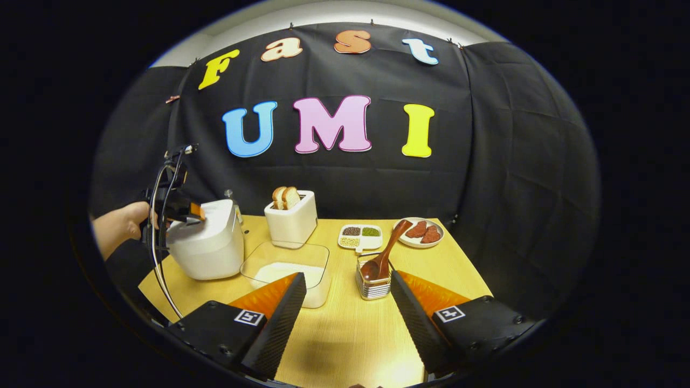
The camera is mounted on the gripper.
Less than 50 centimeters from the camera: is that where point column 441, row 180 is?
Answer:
No
